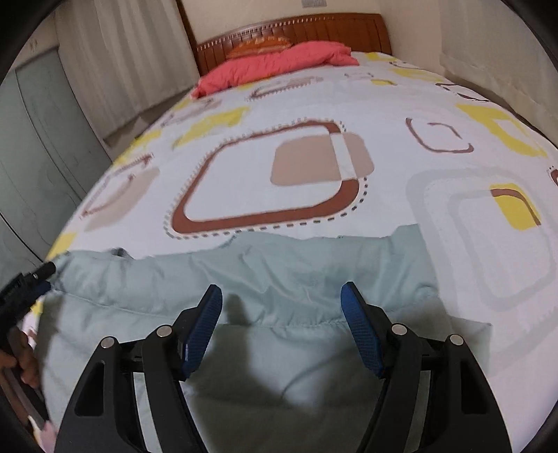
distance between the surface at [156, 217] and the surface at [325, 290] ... 249 mm.
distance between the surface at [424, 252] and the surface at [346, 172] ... 132 mm.
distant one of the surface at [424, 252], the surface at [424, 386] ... The surface at [424, 252].
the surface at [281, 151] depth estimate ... 295 mm.
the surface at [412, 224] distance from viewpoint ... 167 mm.
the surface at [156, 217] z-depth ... 266 mm.
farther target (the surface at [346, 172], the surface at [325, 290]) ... The surface at [346, 172].
